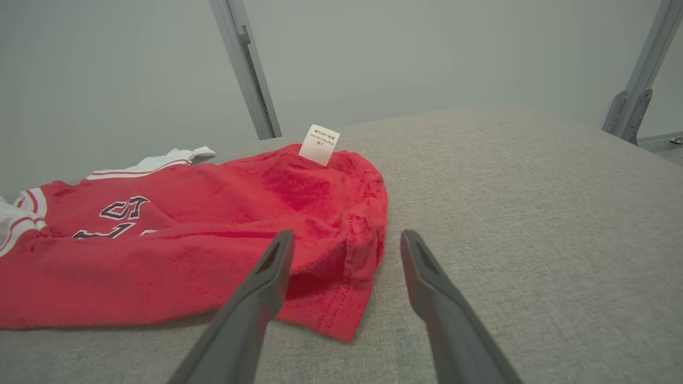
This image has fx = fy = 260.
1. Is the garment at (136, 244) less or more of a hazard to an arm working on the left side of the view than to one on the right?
more
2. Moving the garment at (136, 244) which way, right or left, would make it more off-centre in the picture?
left
